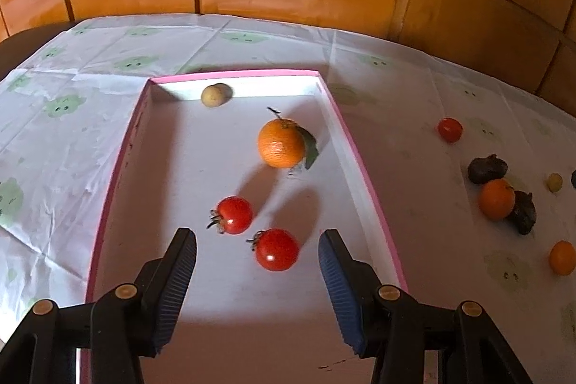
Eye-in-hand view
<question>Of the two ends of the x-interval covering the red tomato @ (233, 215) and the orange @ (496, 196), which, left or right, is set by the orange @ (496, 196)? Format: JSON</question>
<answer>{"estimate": "right"}</answer>
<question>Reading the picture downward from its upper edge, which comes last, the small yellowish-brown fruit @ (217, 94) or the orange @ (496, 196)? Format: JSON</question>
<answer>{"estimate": "the orange"}</answer>
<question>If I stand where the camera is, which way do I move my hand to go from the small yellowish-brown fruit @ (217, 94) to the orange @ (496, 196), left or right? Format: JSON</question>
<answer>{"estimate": "right"}</answer>
